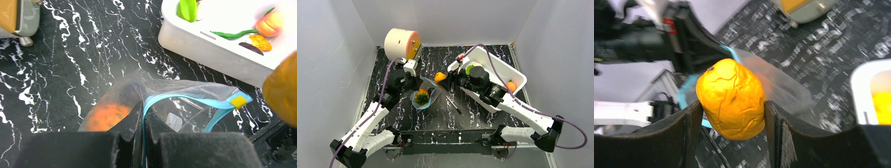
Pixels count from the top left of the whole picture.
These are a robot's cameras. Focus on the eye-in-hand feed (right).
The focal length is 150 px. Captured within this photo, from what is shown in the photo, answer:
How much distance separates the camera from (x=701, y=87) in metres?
0.125

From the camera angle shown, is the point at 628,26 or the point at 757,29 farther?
the point at 757,29

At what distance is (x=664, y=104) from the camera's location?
45.0 centimetres

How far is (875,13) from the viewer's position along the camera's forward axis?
457mm

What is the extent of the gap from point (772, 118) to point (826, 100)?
0.353 metres

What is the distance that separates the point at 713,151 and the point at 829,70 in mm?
423

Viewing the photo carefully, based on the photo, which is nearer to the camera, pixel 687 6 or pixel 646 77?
pixel 687 6

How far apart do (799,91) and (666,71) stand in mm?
614

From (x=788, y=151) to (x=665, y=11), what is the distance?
0.667 ft

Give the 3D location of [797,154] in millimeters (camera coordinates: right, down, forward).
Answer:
(25, 32, 70)

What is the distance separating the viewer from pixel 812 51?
484mm

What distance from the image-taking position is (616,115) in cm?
38.7

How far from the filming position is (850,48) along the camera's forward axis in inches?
17.40

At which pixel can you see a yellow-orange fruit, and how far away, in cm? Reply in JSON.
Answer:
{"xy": [730, 99], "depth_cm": 12.1}

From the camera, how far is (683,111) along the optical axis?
0.106 meters

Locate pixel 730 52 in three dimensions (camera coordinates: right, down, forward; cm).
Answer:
(-2.0, -5.6, 25.7)

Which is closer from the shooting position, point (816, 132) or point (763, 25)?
point (816, 132)

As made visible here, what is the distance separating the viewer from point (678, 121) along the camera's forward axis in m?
0.089
